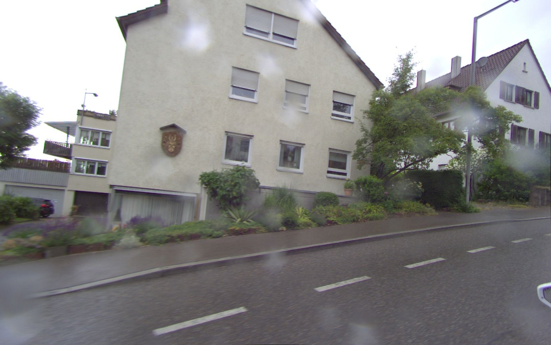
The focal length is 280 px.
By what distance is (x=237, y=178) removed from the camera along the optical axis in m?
7.92

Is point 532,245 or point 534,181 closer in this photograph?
point 532,245

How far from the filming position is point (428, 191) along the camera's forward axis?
12365 millimetres

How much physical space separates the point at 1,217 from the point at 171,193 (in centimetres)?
1258

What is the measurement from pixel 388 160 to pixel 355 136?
11.3ft

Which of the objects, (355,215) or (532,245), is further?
(355,215)

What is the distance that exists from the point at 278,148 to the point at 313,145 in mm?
1581

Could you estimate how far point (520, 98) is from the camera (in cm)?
2042

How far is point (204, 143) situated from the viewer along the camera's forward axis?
11.3 m

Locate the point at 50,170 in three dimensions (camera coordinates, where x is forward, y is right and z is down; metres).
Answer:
(24.40, -19.65, -0.37)

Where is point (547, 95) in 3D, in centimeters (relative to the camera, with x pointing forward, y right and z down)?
(2146, 2052, -576)

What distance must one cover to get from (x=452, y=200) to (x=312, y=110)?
6.94 m

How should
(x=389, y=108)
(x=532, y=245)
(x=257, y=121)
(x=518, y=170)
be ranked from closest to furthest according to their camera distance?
(x=532, y=245) → (x=389, y=108) → (x=257, y=121) → (x=518, y=170)

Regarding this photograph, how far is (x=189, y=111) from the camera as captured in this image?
11.1 m

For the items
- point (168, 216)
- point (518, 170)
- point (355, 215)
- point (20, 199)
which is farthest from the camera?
point (20, 199)

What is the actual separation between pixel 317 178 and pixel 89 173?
2250 centimetres

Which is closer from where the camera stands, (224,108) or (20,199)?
(224,108)

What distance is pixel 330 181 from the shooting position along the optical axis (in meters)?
13.0

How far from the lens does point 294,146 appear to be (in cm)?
1285

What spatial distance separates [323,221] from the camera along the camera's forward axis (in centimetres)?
784

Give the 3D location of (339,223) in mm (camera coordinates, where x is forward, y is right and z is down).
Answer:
(8068, 1757, 1343)

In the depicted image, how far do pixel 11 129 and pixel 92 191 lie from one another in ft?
39.7

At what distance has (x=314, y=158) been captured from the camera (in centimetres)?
1276
